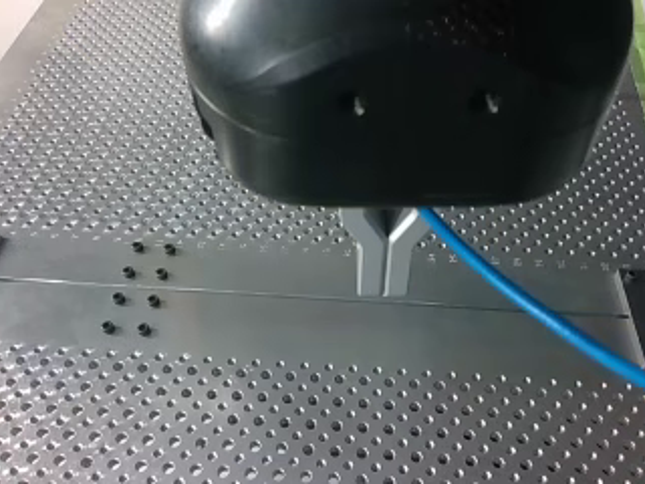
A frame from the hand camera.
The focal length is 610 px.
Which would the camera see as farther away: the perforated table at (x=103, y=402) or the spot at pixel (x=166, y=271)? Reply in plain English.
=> Comparing how far the perforated table at (x=103, y=402) and the spot at pixel (x=166, y=271) are from the camera, the farther is the spot at pixel (x=166, y=271).
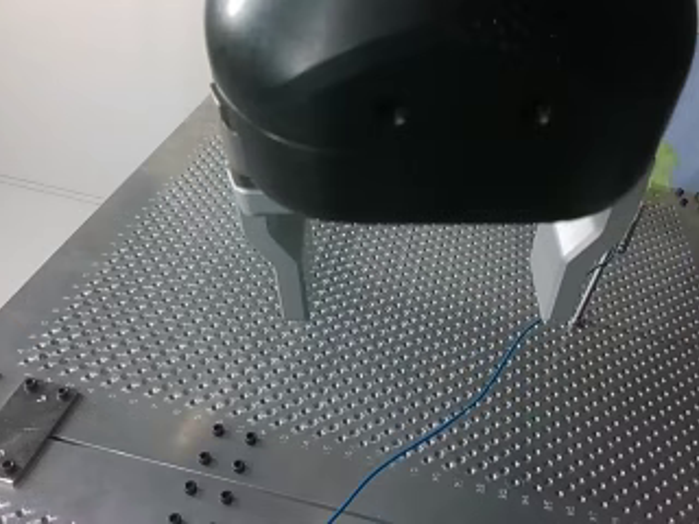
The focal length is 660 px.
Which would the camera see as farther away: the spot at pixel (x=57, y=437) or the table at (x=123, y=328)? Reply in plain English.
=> Comparing how far the spot at pixel (x=57, y=437) and the table at (x=123, y=328) are from the camera, the farther is the table at (x=123, y=328).
